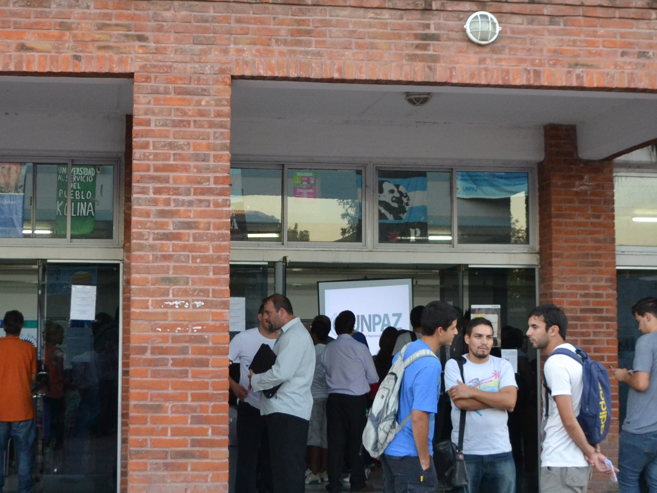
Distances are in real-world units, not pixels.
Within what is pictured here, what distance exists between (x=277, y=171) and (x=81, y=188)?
6.16 ft

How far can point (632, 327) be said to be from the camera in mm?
11944

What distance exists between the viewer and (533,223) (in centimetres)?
1156

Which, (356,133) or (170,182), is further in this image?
(356,133)

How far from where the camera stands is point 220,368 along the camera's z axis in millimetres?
7799

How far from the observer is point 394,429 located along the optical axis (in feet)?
23.7

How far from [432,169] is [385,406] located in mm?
4569

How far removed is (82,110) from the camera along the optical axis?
10366 mm

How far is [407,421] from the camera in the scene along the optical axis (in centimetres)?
721

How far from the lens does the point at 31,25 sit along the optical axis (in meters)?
7.76

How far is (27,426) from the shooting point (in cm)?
1027

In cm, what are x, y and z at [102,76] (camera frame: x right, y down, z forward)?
(-155, -116, 792)

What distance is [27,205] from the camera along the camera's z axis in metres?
10.7

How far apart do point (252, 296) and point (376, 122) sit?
2.05 m

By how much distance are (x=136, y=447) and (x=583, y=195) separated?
5594 millimetres

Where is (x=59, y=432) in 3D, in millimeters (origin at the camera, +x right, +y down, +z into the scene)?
(-2450, 1692, 10639)

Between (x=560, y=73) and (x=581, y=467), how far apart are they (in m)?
2.84

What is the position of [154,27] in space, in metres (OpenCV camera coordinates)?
(-1.19, -1.50, 7.87)

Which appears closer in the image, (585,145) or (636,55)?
(636,55)

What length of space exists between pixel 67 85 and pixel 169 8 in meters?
1.42
